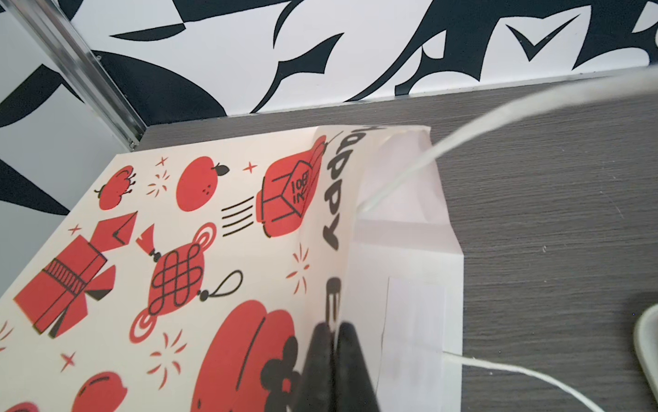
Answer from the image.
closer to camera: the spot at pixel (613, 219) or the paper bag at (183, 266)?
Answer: The paper bag at (183, 266)
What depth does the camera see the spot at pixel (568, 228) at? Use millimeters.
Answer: 283 millimeters
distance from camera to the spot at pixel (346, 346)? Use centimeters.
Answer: 8.5 centimeters
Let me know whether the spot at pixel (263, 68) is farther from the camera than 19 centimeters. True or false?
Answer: True
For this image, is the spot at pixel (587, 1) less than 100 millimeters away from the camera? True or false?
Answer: False
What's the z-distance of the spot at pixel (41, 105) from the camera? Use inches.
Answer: 14.6 inches
